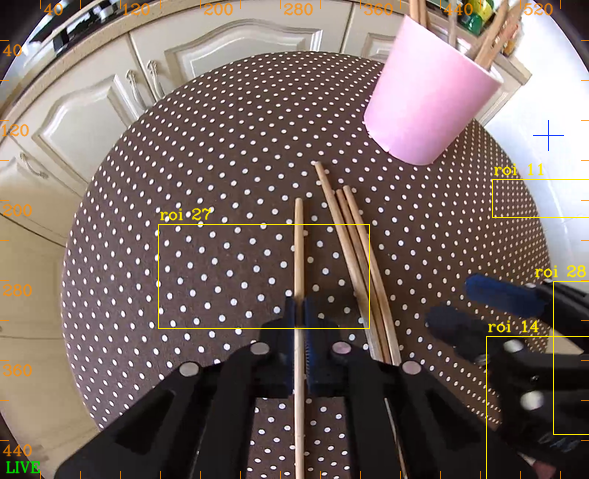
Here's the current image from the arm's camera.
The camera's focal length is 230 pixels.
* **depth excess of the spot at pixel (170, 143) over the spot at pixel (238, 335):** 3 centimeters.
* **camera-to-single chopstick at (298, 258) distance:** 13 centimeters.
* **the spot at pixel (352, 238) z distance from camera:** 14 centimeters.
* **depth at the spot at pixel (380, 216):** 15 centimeters.
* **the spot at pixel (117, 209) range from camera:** 13 centimeters.
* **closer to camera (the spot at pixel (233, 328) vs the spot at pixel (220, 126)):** The spot at pixel (233, 328).
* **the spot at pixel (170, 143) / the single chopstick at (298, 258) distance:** 14 centimeters.
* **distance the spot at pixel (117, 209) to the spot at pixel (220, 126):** 11 centimeters.
